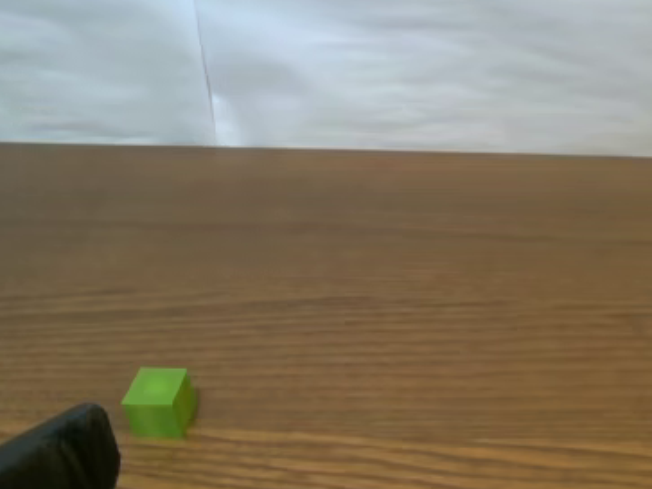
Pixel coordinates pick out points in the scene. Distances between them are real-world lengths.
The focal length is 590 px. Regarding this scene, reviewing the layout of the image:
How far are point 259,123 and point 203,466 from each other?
42.6 cm

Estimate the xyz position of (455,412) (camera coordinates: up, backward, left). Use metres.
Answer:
(-0.093, -0.318, -0.072)

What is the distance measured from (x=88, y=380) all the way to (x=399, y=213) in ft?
0.914

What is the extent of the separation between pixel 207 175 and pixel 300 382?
12.36 inches

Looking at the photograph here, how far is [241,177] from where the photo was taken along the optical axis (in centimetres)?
59.9

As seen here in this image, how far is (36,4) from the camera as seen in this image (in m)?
0.622

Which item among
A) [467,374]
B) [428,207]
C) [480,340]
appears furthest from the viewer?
[428,207]

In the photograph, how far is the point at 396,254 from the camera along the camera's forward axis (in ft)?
1.519

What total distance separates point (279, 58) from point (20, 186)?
0.279m

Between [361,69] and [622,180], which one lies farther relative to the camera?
[361,69]

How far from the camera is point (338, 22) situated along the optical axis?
0.581 m

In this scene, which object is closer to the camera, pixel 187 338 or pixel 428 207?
pixel 187 338

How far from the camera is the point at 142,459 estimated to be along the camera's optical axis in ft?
1.017

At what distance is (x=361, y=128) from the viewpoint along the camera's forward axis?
63.5cm

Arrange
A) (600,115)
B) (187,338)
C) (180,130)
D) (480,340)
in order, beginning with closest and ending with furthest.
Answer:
(480,340)
(187,338)
(600,115)
(180,130)

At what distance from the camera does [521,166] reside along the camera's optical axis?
0.592 metres

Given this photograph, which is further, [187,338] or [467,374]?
[187,338]

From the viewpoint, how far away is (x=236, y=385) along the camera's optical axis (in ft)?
1.157

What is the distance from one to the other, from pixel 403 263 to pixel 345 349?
107mm

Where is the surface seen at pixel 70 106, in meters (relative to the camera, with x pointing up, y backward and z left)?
(0.148, -0.678, 0.272)

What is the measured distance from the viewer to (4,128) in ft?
2.318

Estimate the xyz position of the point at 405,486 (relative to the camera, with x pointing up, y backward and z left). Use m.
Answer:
(-0.118, -0.281, -0.039)

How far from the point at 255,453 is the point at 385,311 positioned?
0.136 m
